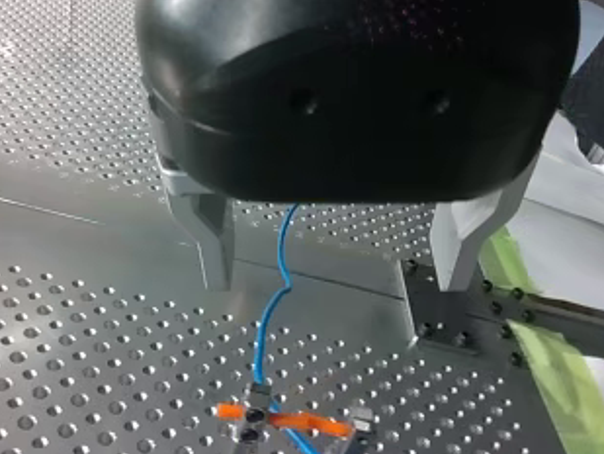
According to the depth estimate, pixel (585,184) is 84.2 cm from the camera.
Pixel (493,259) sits 57.3 cm from the camera.
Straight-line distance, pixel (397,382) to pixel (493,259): 22.7 cm.
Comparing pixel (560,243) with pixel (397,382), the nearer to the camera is pixel (397,382).
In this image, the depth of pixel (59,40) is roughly 70.9 cm.
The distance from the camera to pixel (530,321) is 50.1 cm.
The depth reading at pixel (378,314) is 45.0 cm.
